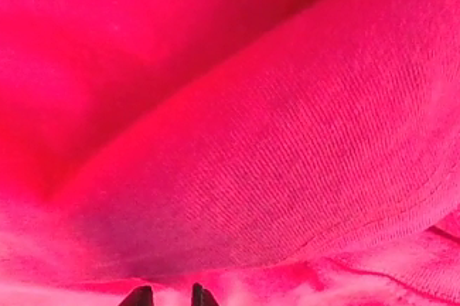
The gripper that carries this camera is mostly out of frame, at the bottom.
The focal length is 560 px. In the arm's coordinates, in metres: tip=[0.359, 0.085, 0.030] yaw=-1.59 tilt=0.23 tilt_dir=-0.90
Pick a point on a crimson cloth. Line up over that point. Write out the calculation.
Crimson cloth: pixel (14, 108)
Going straight down, the gripper lands at: (165, 273)
Gap right in the picture ≈ -0.028 m
Gap up in the picture ≈ 0.060 m
Picture right, in the arm's axes = (cos(yaw), sin(yaw)) = (cos(-1.59), sin(-1.59)) = (-0.019, -1.000)
Picture up, in the arm's axes = (-sin(yaw), cos(yaw)) = (1.000, -0.019)
Move = gap right × picture right + gap up × picture up = -0.028 × (-0.019, -1.000) + 0.060 × (1.000, -0.019) = (0.061, 0.027) m
Goal = tip + move = (0.359, 0.085) + (0.061, 0.027) = (0.420, 0.112) m
Length of the move = √(0.061² + 0.027²) = 0.067 m
Lined up to begin with (within 0.02 m)? 0.067 ≥ 0.02, so no
